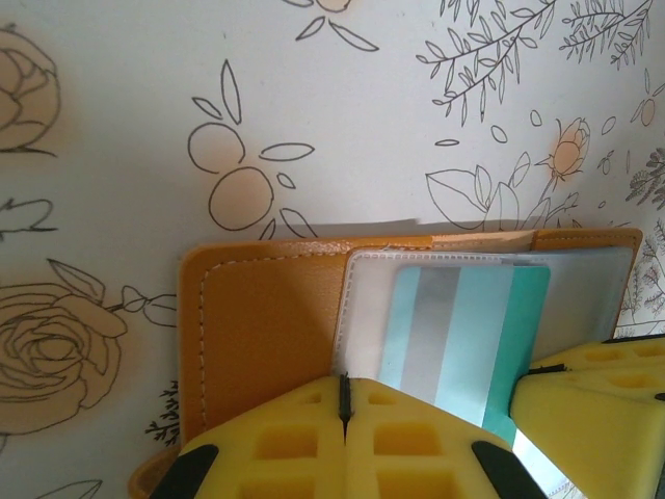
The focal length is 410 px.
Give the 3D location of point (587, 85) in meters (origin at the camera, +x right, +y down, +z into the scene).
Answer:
(0.076, -0.050, 0.121)

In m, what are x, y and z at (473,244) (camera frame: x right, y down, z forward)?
(0.037, -0.001, 0.110)

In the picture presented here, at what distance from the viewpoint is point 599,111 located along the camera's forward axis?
12.8 centimetres

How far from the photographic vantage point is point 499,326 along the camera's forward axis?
4.47 inches

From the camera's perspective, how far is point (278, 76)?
0.073m

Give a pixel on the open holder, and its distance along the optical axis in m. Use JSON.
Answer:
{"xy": [265, 333], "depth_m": 0.081}

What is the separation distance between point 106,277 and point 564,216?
0.132 metres

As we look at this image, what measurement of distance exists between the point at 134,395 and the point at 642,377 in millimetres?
124

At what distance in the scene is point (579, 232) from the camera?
13.4 cm

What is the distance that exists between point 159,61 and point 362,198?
4.6cm

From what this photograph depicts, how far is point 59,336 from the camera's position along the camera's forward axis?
0.065 metres

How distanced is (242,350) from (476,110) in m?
0.079

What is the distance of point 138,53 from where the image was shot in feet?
0.201

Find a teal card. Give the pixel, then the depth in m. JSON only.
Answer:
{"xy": [462, 333], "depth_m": 0.108}

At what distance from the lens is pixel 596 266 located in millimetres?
137

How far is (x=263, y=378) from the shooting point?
8.4 centimetres

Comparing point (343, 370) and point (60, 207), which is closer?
point (60, 207)

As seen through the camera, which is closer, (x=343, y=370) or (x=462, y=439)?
(x=462, y=439)
